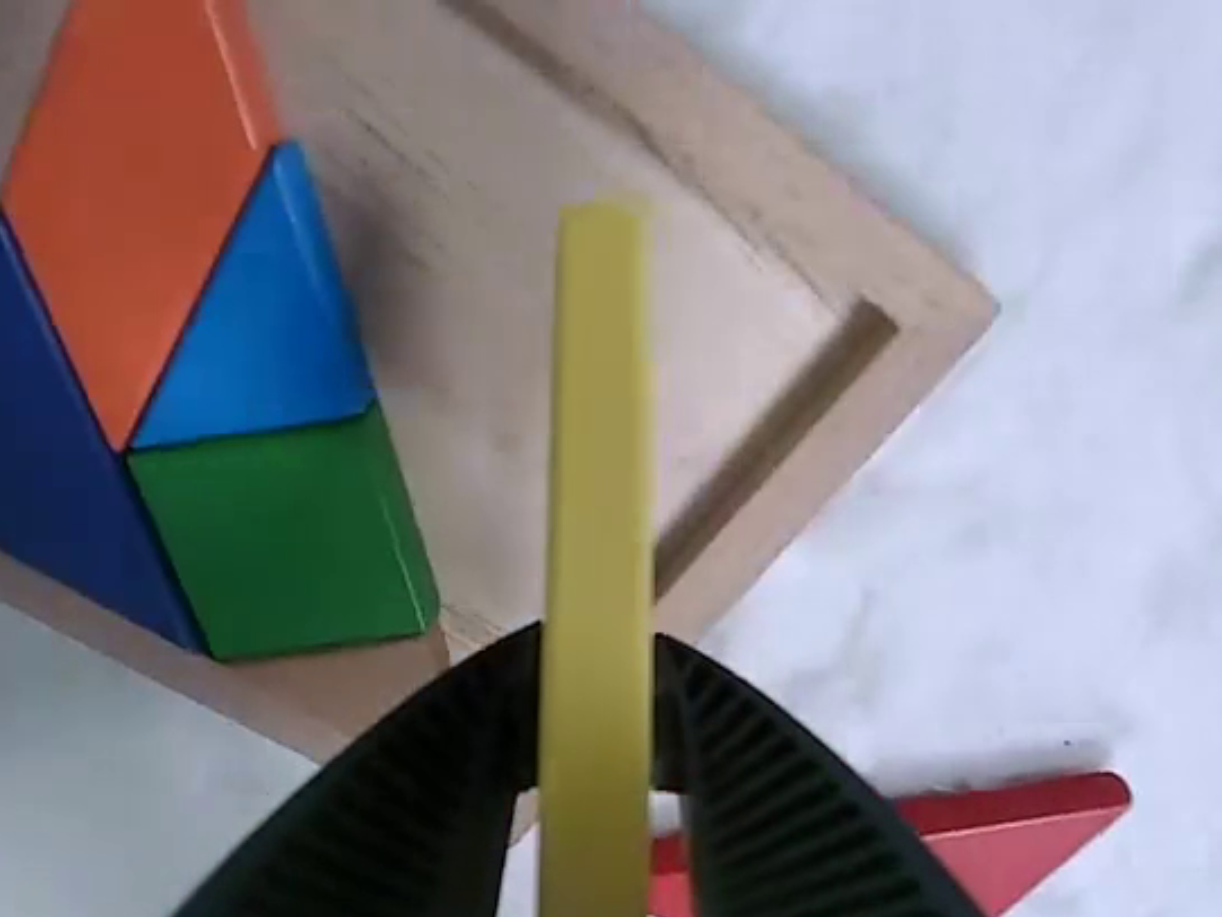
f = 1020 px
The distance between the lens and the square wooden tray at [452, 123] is 5.2 in.
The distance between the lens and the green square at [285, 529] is 6.0 in.
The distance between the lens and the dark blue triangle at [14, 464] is 5.9 in.
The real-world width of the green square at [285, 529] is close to 1.5 in.
